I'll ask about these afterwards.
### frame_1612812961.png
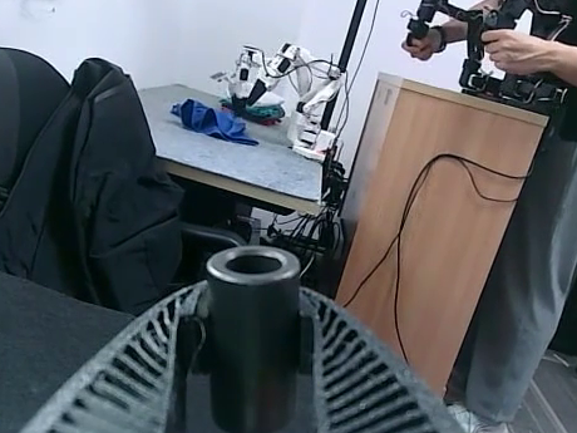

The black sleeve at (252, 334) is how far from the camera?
11.8 cm
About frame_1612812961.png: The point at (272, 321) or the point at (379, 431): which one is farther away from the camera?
the point at (272, 321)
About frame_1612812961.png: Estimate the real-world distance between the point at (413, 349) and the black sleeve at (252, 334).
111.5 cm
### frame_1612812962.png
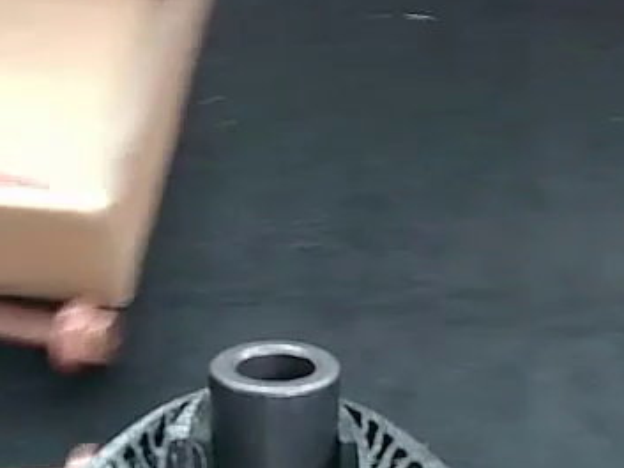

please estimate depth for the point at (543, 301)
25.0 cm
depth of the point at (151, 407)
21.9 cm
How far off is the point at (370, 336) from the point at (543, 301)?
5.7 cm
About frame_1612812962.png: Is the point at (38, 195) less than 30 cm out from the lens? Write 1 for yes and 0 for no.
1
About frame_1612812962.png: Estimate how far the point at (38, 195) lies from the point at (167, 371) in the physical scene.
6.1 cm
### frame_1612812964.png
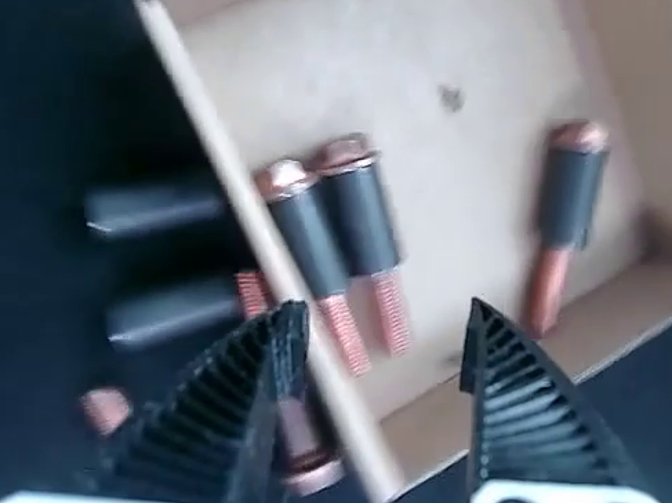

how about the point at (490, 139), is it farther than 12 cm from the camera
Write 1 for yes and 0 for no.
1
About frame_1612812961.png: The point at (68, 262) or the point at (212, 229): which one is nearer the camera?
the point at (68, 262)
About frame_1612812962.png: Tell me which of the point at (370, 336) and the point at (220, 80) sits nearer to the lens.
the point at (370, 336)
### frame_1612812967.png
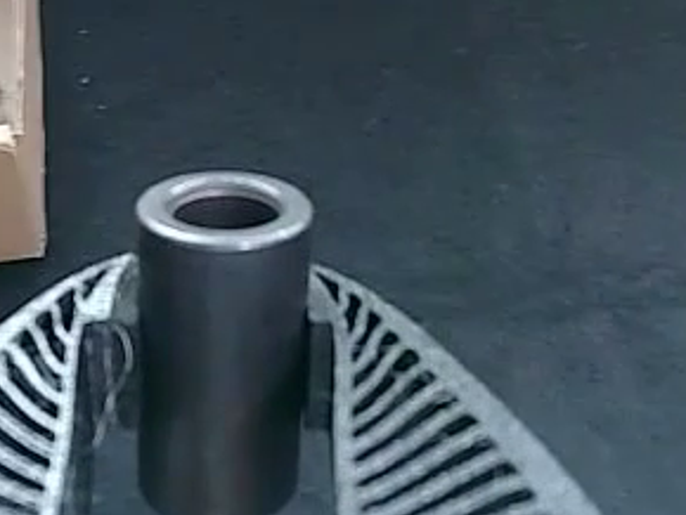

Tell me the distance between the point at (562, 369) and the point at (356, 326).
13.5 cm
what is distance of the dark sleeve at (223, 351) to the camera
12.0 cm
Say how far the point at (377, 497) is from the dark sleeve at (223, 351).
2.8 cm
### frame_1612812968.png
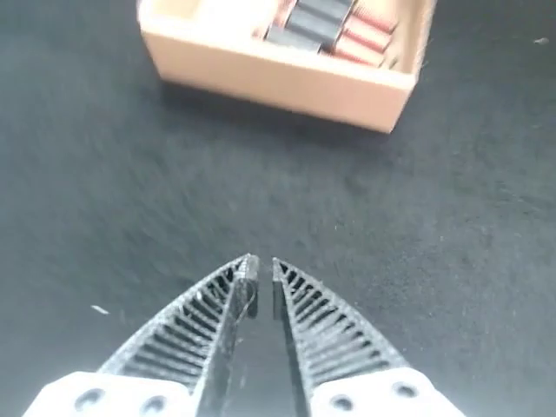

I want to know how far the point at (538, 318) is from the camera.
20.8 cm
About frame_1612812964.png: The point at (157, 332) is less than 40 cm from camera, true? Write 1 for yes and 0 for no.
1
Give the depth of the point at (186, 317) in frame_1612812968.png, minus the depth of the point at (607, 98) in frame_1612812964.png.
-15.9 cm
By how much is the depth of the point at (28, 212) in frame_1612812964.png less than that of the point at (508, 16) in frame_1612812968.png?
10.4 cm
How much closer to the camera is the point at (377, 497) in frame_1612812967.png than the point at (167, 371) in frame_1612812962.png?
12.8 cm
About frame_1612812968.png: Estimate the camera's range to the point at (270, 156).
25.4 cm
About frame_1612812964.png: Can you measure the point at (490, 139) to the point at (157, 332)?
14.5 cm
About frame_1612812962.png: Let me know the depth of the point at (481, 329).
24.2 cm
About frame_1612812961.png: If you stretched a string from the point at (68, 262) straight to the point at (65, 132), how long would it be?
17.3 cm
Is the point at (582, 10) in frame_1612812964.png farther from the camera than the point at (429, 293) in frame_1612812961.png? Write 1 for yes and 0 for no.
0
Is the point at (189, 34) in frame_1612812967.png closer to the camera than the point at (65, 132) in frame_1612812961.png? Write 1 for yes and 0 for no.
1
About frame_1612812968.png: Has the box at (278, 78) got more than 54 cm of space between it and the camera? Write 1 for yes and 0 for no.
0
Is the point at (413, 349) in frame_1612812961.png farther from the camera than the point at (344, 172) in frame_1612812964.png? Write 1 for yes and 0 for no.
1
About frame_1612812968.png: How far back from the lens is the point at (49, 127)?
26.5 cm
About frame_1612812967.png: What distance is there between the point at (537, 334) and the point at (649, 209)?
5.0 cm
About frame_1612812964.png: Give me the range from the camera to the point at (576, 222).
25.0 cm
